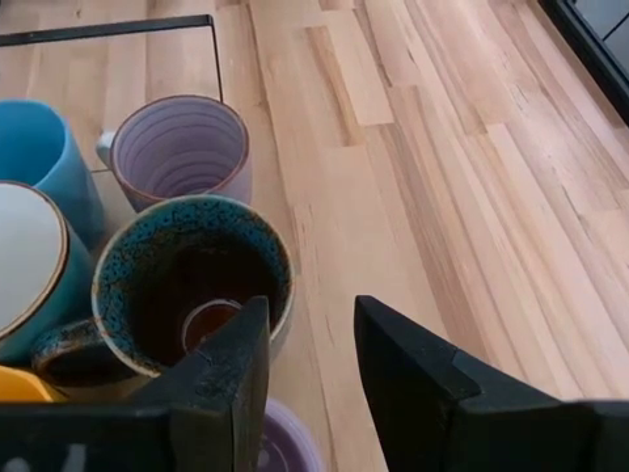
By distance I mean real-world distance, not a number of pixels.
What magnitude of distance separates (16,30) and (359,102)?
0.456m

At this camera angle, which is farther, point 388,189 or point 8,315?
point 388,189

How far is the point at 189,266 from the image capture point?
270mm

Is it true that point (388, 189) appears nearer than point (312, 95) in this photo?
Yes

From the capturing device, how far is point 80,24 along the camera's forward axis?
0.535 meters

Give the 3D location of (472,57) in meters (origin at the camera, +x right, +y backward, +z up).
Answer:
(0.193, -0.545, 0.221)

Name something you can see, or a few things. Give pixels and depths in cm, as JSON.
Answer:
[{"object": "dark teal mug", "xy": [193, 295], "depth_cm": 29.5}]

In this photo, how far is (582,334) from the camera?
37.4 cm

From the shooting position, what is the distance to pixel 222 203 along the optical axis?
0.748 ft

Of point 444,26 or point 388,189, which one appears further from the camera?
point 444,26

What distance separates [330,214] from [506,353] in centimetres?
19.1

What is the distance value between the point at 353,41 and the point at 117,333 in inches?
18.79

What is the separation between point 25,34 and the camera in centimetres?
51.6

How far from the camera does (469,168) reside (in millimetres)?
455

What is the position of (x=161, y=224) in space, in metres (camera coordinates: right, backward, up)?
(-0.086, -0.232, 0.006)

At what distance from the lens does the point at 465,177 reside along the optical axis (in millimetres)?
449

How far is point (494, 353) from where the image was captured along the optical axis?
36.0cm

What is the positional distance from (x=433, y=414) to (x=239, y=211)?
0.575 ft
